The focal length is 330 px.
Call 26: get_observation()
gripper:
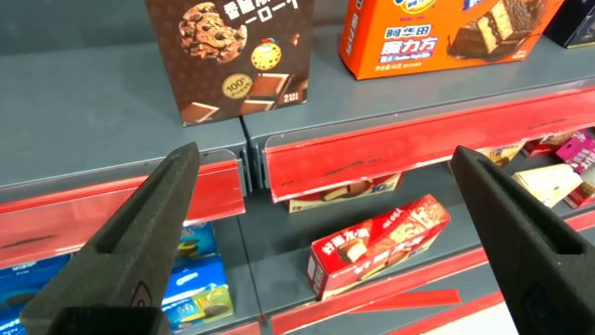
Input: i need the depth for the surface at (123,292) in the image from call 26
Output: ~69 mm.
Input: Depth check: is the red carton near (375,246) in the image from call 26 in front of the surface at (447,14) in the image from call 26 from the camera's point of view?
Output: No.
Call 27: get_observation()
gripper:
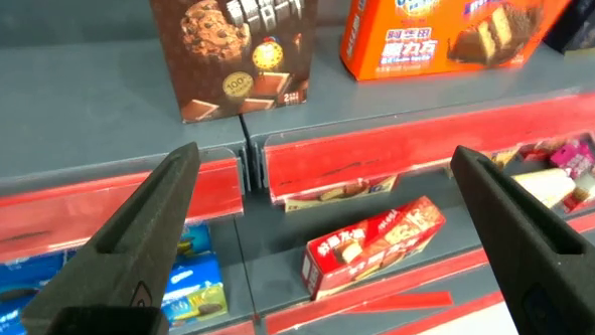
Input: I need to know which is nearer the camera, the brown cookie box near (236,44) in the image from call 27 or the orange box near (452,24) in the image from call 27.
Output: The brown cookie box.
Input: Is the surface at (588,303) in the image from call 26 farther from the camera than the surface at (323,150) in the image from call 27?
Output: No.
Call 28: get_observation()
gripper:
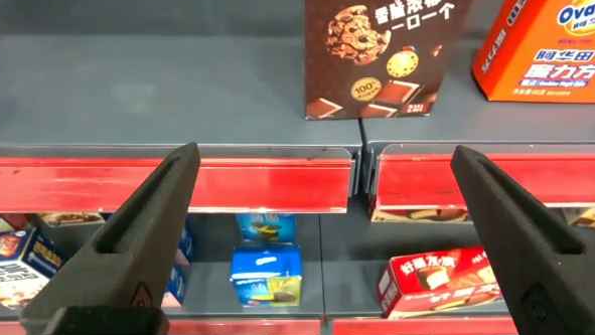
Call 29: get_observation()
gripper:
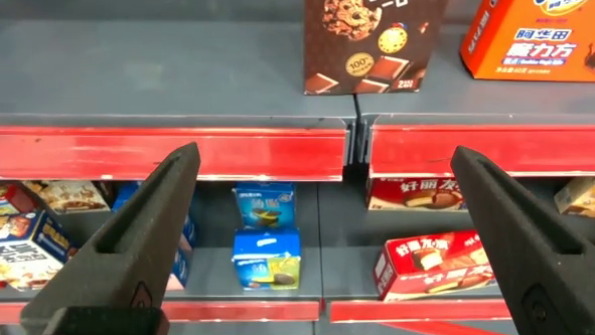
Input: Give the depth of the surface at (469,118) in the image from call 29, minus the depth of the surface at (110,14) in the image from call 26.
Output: -74 mm.
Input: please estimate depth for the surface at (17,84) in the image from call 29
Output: ~264 mm.
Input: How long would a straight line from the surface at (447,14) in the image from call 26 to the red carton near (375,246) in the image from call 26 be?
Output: ~340 mm.
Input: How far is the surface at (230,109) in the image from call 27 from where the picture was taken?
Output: ~224 mm.
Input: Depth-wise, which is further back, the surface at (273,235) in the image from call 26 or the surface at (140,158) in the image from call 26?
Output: The surface at (273,235) in the image from call 26.
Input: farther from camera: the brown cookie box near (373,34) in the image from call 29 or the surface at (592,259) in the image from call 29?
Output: The brown cookie box near (373,34) in the image from call 29.
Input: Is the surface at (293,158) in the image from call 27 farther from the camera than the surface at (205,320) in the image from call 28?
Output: No.
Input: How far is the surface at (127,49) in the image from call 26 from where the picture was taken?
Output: ~280 mm.
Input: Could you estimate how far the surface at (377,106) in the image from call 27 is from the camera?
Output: ~244 mm.
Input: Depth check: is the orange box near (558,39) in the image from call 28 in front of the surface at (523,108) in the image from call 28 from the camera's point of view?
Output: Yes.
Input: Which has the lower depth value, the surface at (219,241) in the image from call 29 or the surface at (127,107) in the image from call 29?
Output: The surface at (127,107) in the image from call 29.
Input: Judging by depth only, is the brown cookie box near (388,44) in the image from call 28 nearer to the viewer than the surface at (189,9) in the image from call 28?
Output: Yes.
